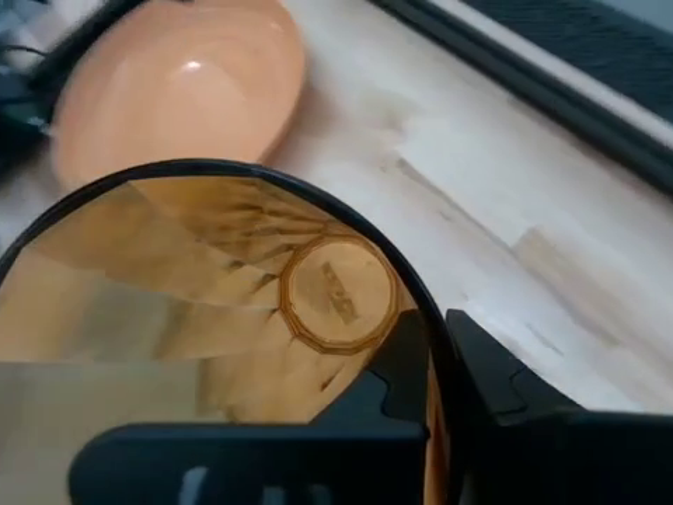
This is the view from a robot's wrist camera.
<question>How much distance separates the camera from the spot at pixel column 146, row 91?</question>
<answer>About 481 mm from the camera.</answer>
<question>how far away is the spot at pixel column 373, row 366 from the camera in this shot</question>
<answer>Somewhere near 75 mm.</answer>
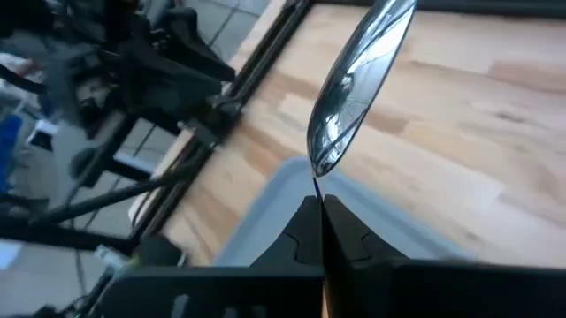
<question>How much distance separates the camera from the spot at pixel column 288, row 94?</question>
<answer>About 637 mm from the camera.</answer>
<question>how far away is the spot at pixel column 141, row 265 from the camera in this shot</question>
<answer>Somewhere near 540 mm.</answer>
